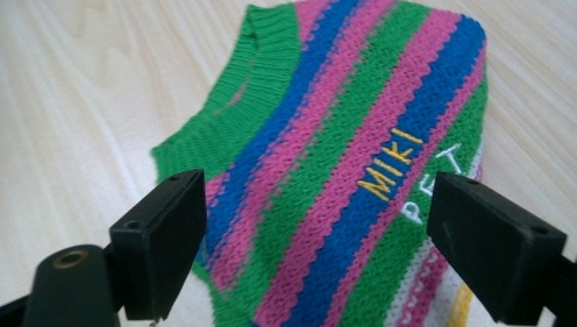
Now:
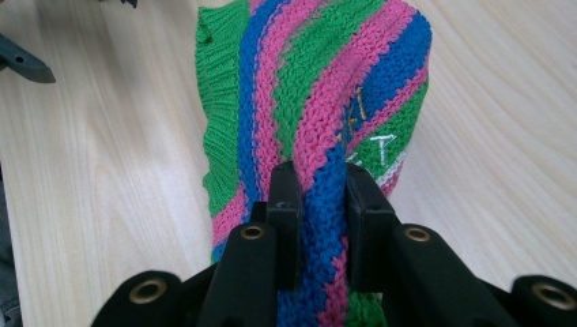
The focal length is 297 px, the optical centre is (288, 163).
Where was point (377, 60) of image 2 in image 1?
moved
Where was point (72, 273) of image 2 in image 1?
out of view
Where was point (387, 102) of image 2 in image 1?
moved
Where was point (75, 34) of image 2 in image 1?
out of view
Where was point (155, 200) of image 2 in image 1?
out of view
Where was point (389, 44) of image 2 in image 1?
moved
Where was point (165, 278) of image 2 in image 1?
on the gripper
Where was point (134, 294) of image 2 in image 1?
on the gripper
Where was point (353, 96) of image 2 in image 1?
moved
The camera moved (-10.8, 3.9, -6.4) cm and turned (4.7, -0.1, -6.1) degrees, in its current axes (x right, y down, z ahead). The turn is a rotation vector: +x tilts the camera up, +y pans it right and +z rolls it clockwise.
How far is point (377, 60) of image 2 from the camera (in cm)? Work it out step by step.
In image 1: it moved, so can't triangulate
Estimated depth: about 11.0 cm
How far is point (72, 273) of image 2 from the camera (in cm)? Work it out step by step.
In image 1: out of view, so can't triangulate
Estimated depth: about 19.4 cm
